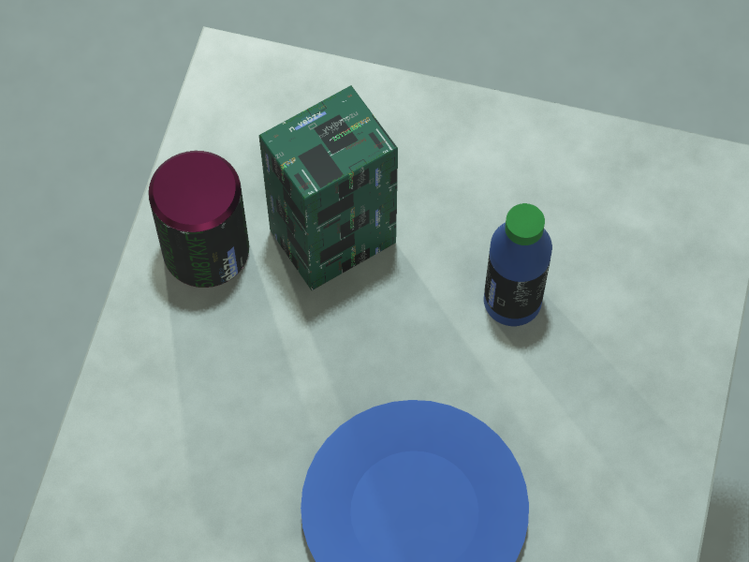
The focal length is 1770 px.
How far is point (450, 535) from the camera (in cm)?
139.6
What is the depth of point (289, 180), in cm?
136.0
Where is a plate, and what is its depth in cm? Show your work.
Location: (415, 489)
Edges: (304, 480), (524, 480)
Apparent size = 524 − 304 = 220 px
True size ≈ 17.4 cm
Depth = focal length × true size / apparent size = 1770 × 17.4 / 220 = 140.0 cm
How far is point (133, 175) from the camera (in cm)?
232.0
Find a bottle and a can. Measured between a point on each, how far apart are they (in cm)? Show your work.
Bottle: at (518, 267), depth ≈ 138.6 cm
Can: at (199, 218), depth ≈ 140.0 cm
Gap across the image ≈ 25.3 cm
Depth gap = 140.0 − 138.6 = 1.4 cm
Distance = √(gap across the image² + depth gap²) = √(25.3² + 1.4²) = 25.3 cm
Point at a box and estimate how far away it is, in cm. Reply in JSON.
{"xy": [330, 186], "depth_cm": 135.7}
